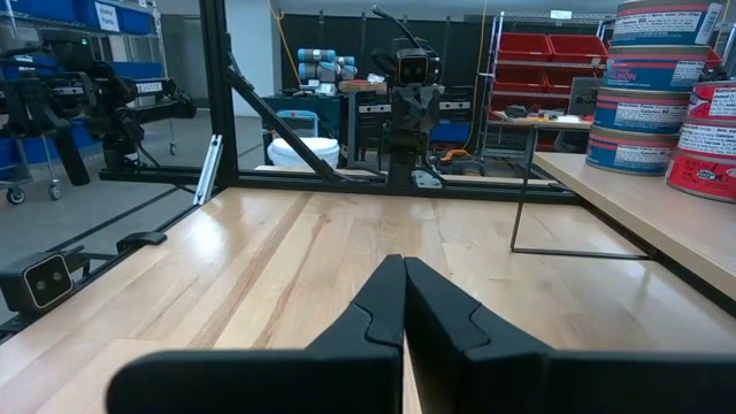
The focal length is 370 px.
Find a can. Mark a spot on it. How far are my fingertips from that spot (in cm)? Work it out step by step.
Where the fingertips would meet: pixel (405, 273), depth ≈ 10.9 cm
Can: pixel (635, 110), depth ≈ 37.2 cm
Ahead = object depth - fingertip depth = 37.2 - 10.9 = 26.3 cm
Right of the fingertips ≈ 25.9 cm
Down from the fingertips ≈ -11.9 cm
Straight-line distance = sqrt(ahead^2 + right^2 + down^2) = sqrt(26.3^2 + 25.9^2 + (-11.9)^2) = 38.8 cm
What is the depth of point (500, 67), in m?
3.733
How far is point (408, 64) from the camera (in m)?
0.576
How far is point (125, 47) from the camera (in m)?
4.312
